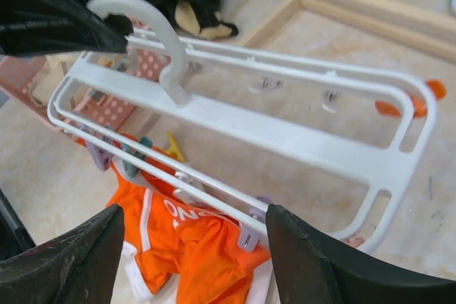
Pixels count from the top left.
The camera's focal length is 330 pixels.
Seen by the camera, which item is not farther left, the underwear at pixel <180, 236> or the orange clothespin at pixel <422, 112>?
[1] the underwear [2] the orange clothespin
2
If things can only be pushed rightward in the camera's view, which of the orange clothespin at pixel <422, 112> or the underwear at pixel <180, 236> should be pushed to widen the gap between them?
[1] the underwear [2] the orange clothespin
2
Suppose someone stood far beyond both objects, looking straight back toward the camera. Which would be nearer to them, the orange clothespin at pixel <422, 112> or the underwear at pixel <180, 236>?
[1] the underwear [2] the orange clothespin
1
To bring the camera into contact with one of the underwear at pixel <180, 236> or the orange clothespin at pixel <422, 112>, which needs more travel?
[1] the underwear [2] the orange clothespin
1
